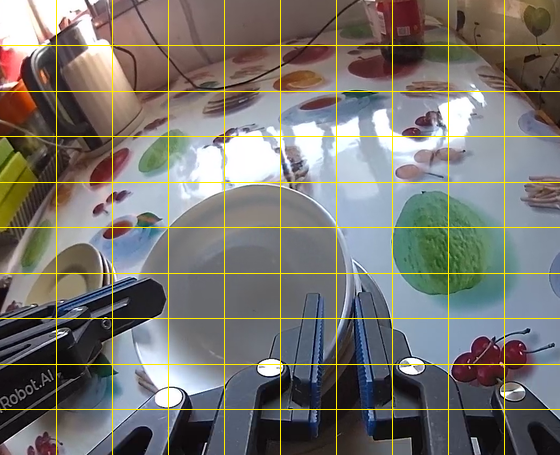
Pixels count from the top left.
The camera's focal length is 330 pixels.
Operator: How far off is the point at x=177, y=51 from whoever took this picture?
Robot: About 61.9cm.
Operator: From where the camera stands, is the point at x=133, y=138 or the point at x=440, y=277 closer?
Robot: The point at x=440, y=277.
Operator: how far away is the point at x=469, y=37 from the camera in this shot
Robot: About 43.0cm.
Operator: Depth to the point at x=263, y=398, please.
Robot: About 7.3cm.
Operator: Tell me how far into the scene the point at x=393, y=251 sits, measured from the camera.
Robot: About 22.4cm.
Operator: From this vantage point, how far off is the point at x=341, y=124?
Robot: About 34.0cm.
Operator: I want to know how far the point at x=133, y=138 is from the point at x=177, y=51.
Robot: About 25.1cm.
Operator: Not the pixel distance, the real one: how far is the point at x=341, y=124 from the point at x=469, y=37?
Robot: About 34.9cm.
